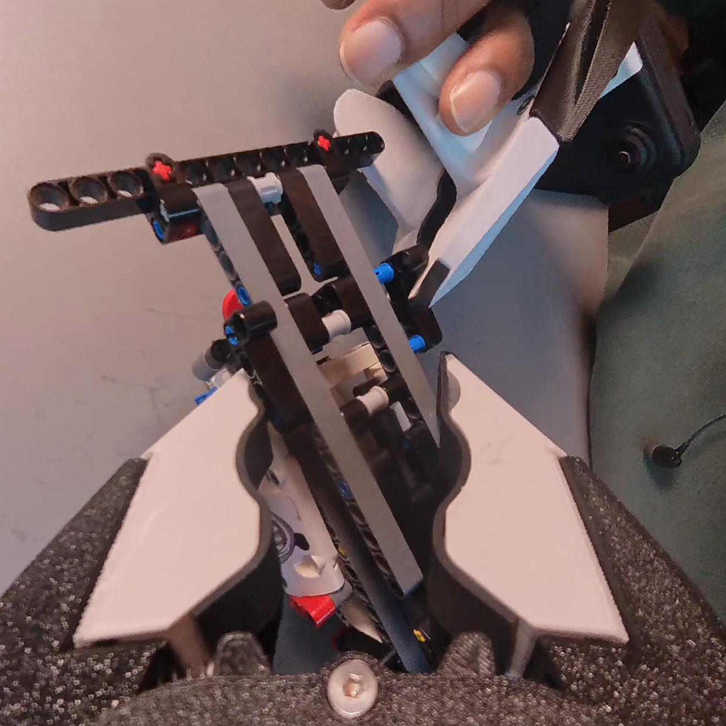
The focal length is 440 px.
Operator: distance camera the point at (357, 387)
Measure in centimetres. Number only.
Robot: 12.8
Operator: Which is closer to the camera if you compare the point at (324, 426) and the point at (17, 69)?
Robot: point at (324, 426)
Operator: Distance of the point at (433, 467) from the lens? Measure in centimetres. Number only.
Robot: 12.6
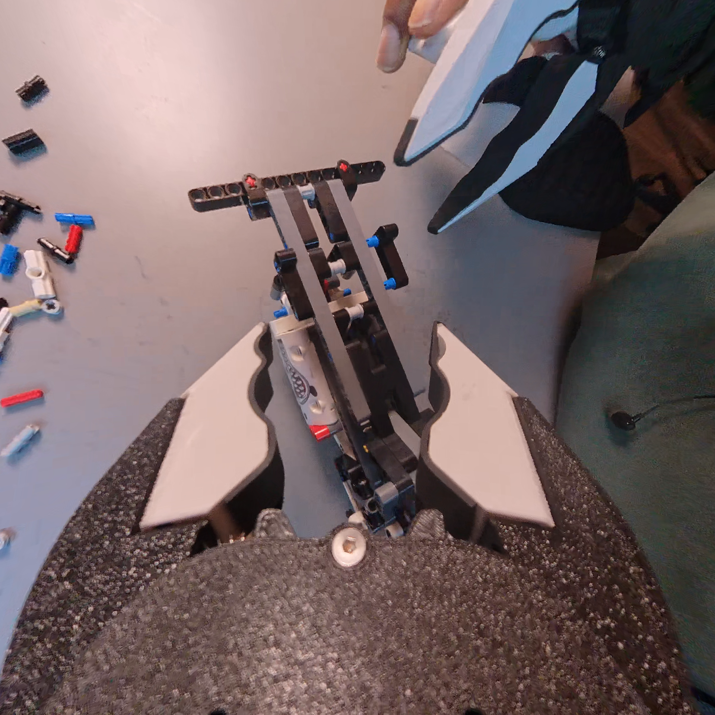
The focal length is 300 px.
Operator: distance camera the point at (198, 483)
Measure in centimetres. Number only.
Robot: 6.6
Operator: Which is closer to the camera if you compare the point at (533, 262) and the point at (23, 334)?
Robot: point at (23, 334)
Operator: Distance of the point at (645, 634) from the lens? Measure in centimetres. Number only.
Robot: 4.6
